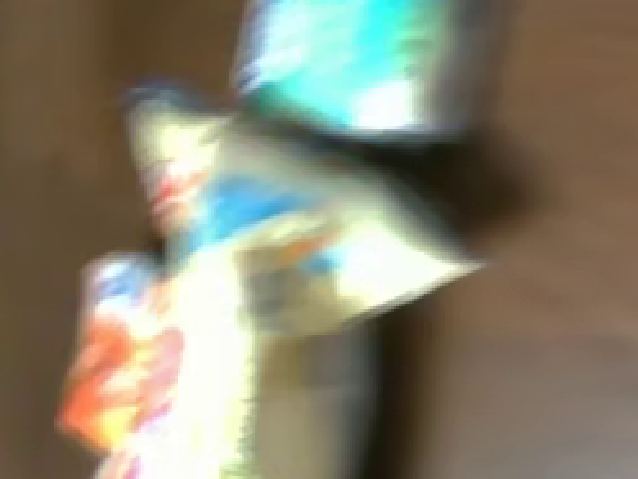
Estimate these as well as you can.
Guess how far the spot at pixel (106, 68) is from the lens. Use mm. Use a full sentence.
From where the picture was taken, the spot at pixel (106, 68) is about 397 mm away.
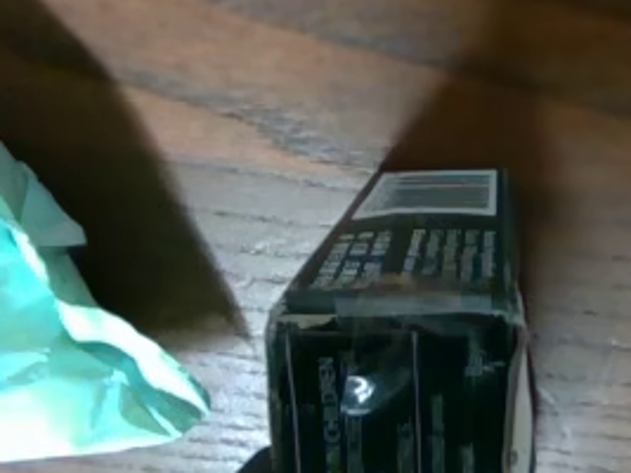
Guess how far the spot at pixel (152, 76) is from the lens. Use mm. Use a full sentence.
From where the picture was taken, the spot at pixel (152, 76) is about 136 mm away.
